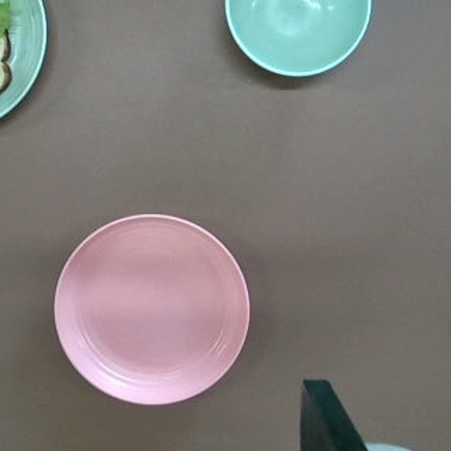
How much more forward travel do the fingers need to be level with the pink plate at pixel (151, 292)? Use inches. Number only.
15.7
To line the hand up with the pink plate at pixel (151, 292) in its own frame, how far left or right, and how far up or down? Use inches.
left 0.6 and down 3.3
